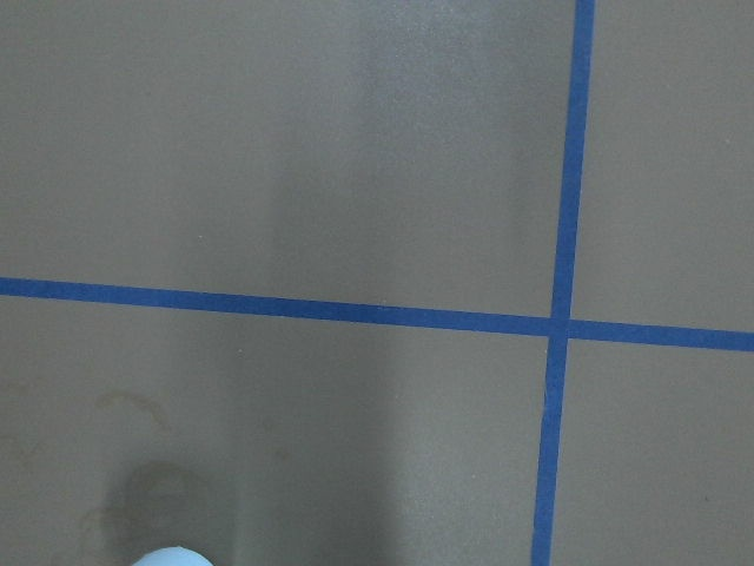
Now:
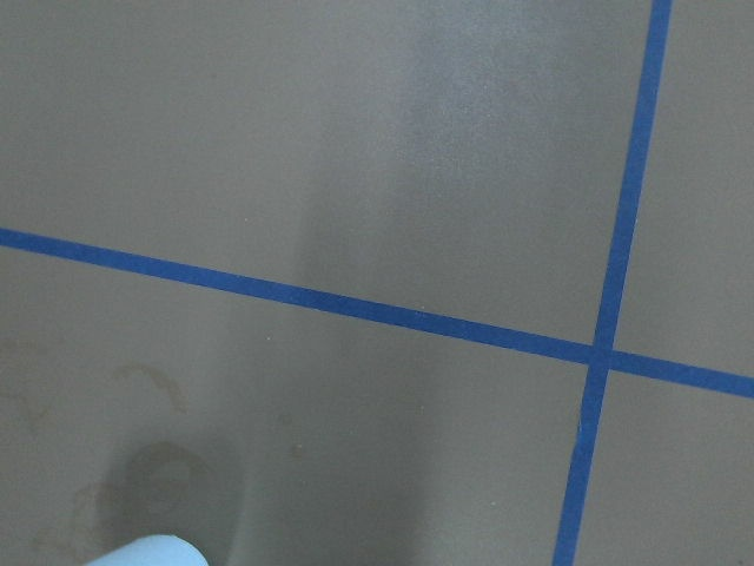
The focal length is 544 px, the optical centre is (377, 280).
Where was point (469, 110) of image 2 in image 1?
[407, 100]
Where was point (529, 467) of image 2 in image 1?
[503, 439]
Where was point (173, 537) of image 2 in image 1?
[179, 548]
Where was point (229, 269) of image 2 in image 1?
[191, 288]
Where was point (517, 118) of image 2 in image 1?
[455, 103]
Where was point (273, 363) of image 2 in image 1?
[249, 373]
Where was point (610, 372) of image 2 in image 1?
[570, 340]
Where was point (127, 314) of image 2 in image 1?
[99, 344]
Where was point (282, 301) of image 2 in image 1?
[248, 312]
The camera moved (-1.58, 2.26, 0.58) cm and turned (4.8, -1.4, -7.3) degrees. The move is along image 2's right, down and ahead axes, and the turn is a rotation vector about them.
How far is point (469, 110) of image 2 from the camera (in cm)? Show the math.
Same point in image 1: (407, 100)
Lens distortion: small
With the camera's turn undone = (407, 100) rotated by (-4.8, 1.4, 7.3) degrees = (439, 155)
Disparity in y = 155 − 110 = 45 px
Pixels from centre = 155 − 280 = -125 px
Depth = (focal length × move down − pixels from centre × move ahead) ÷ disparity = (544 × 2.26 − (-125) × 0.58) ÷ 45 = (1229.44 − (-72.5)) ÷ 45 = 1301.94 ÷ 45 = 28.9 cm
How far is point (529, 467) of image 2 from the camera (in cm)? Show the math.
Same point in image 1: (503, 439)
Lens distortion: small
With the camera's turn undone = (503, 439) rotated by (-4.8, 1.4, 7.3) degrees = (496, 507)
Disparity in y = 507 − 467 = 40 px
Pixels from centre = 507 − 280 = 227 px
Depth = (focal length × move down − pixels from centre × move ahead) ÷ disparity = (544 × 2.26 − 227 × 0.58) ÷ 40 = (1229.44 − 131.66) ÷ 40 = 1097.78 ÷ 40 = 27.4 cm
